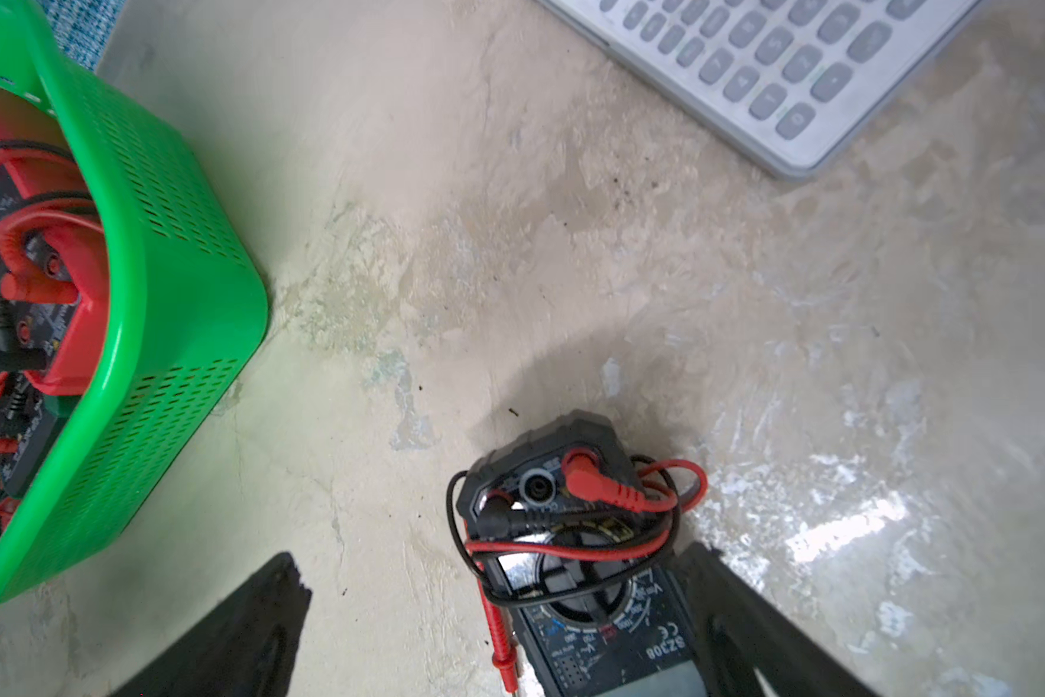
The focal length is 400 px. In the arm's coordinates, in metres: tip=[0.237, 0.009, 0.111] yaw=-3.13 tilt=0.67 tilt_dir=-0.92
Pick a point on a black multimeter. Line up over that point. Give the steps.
Black multimeter: at (607, 644)
Where the gripper would land: (558, 511)
Error right in the image ≈ 0.014 m
Error up in the image ≈ -0.045 m
Image right, in the arm's axes = (cos(yaw), sin(yaw)) = (cos(-3.13), sin(-3.13)) = (-1.000, -0.012)
Image up, in the arm's axes = (-sin(yaw), cos(yaw)) = (0.012, -1.000)
Move = error right · image right + error up · image up = 0.014 · (-1.000, -0.012) + (-0.045) · (0.012, -1.000) = (-0.015, 0.045) m
Target = tip + move = (0.237, 0.009) + (-0.015, 0.045) = (0.222, 0.054) m
Length of the move = √((-0.015)² + 0.045²) = 0.047 m
Lined up before the move (within 0.02 m)? 0.047 ≥ 0.02, so no
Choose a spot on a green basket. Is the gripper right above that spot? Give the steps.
Green basket: at (185, 284)
Where the gripper would land: (558, 511)
Error right in the image ≈ -0.195 m
Error up in the image ≈ 0.090 m
Image right, in the arm's axes = (cos(yaw), sin(yaw)) = (cos(-3.13), sin(-3.13)) = (-1.000, -0.012)
Image up, in the arm's axes = (-sin(yaw), cos(yaw)) = (0.012, -1.000)
Move = error right · image right + error up · image up = -0.195 · (-1.000, -0.012) + 0.090 · (0.012, -1.000) = (0.196, -0.088) m
Target = tip + move = (0.237, 0.009) + (0.196, -0.088) = (0.433, -0.079) m
Length of the move = √(0.196² + (-0.088)²) = 0.215 m
Lined up (within 0.02 m)? 0.215 ≥ 0.02, so no
